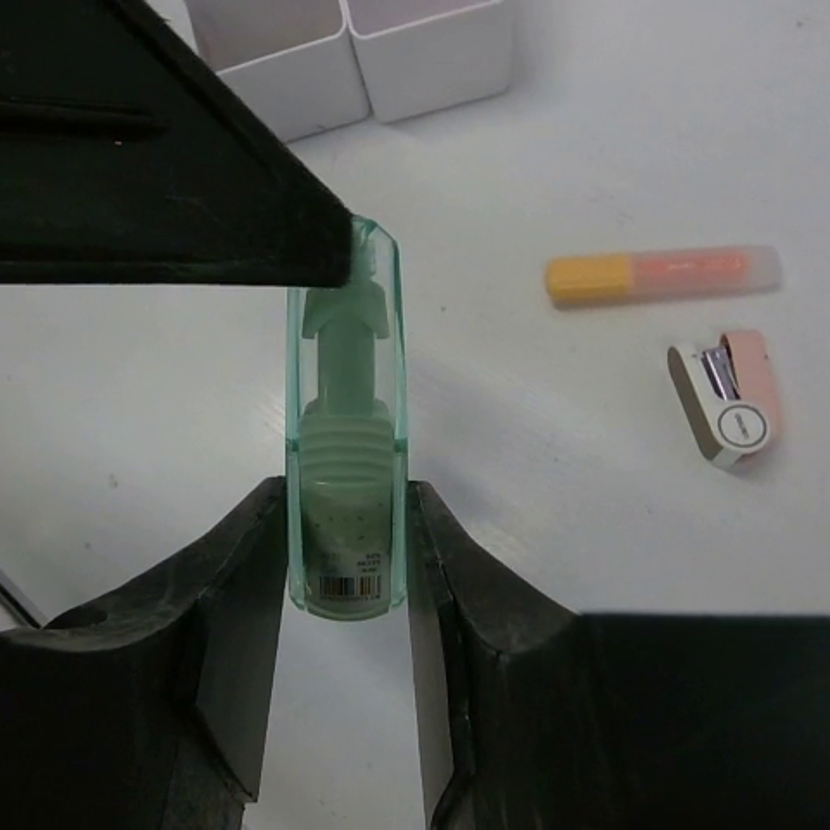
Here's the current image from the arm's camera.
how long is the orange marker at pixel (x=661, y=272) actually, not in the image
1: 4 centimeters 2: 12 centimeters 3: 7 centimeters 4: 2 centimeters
2
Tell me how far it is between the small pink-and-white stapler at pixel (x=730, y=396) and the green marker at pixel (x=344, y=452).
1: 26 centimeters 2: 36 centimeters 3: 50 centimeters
1
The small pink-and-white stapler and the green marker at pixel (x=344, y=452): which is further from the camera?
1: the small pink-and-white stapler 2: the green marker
1
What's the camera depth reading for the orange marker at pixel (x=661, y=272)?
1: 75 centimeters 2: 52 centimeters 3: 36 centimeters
3
